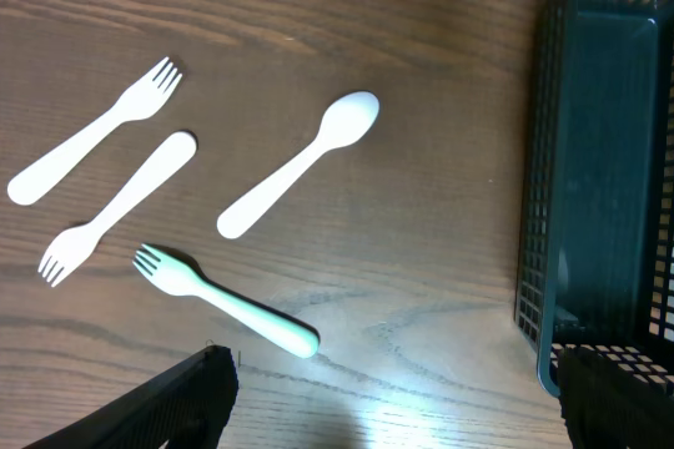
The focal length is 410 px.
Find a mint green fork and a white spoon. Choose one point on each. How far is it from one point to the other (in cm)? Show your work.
Mint green fork: pixel (170, 275), depth ≈ 30.9 cm
White spoon: pixel (351, 114), depth ≈ 31.3 cm
Difference in the image plane ≈ 18.6 cm
Depth difference = 31.3 - 30.9 = 0.4 cm
Straight-line distance = sqrt(difference in the image plane^2 + depth difference^2) = sqrt(18.6^2 + 0.4^2) = 18.6 cm
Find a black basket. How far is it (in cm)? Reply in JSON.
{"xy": [647, 110], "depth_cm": 32.6}
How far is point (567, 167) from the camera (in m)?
0.326
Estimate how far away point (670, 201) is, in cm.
30.6
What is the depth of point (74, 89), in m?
0.308
